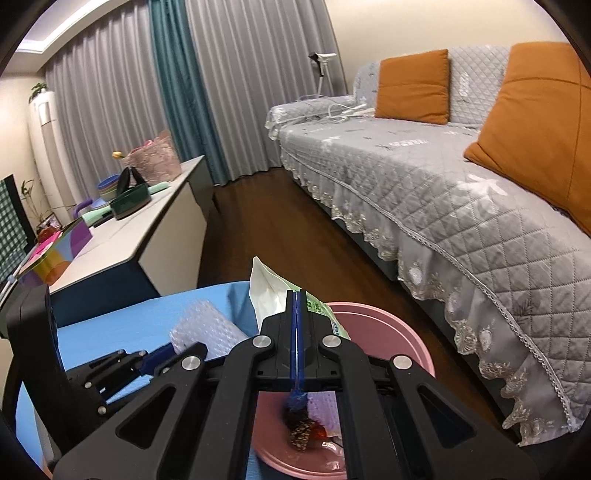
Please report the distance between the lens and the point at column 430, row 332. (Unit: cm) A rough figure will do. Somewhere near 49 cm.
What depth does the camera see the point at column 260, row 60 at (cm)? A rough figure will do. 155 cm, roughly.
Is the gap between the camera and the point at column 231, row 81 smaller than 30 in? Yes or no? no
